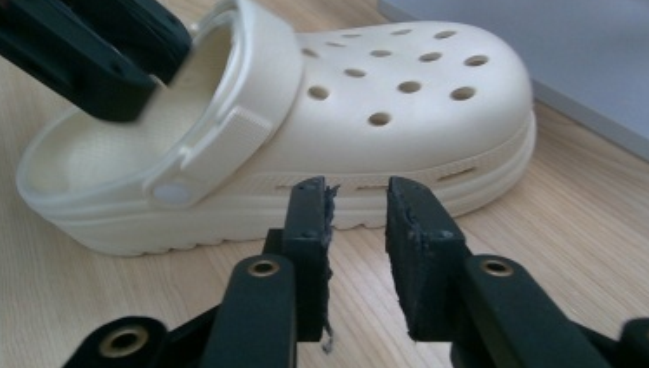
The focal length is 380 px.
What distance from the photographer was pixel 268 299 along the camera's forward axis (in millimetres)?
62

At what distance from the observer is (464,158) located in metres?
0.161

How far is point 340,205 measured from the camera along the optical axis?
183mm

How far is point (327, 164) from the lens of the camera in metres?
0.159

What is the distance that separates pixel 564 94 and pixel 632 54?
0.052 metres

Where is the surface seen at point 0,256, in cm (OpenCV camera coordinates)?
(-19.8, 4.4, 23.0)

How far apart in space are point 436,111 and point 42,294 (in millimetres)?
230

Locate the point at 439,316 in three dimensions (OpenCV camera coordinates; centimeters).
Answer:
(2.4, 2.8, 7.9)

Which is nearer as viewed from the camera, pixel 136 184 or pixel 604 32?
pixel 136 184

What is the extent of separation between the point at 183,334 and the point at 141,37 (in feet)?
0.353

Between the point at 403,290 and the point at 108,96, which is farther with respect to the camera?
the point at 108,96

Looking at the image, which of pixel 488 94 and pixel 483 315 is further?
pixel 488 94

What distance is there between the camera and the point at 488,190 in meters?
0.183

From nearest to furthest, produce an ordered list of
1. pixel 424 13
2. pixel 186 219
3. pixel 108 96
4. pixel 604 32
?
pixel 108 96 < pixel 186 219 < pixel 604 32 < pixel 424 13

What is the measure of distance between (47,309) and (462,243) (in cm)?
22.8

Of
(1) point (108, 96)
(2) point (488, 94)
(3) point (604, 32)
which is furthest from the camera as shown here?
(3) point (604, 32)

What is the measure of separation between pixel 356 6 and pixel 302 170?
0.204 m

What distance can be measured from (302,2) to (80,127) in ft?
0.675

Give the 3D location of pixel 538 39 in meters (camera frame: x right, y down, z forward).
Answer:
(0.138, -0.093, 0.242)

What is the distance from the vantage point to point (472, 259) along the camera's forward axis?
0.074 meters

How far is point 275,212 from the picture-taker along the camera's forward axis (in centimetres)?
18.0

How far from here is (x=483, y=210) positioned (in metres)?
0.193

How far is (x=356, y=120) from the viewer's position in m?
0.153
